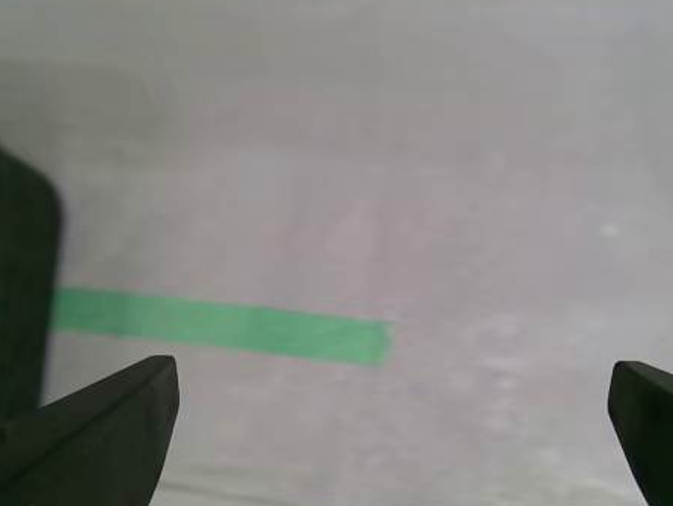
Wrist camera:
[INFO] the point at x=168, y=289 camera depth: 0.25 m.
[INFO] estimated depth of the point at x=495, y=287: 0.25 m.
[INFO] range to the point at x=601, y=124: 0.26 m.
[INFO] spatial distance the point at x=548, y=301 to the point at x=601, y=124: 0.08 m.
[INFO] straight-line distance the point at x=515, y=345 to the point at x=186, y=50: 0.19 m.
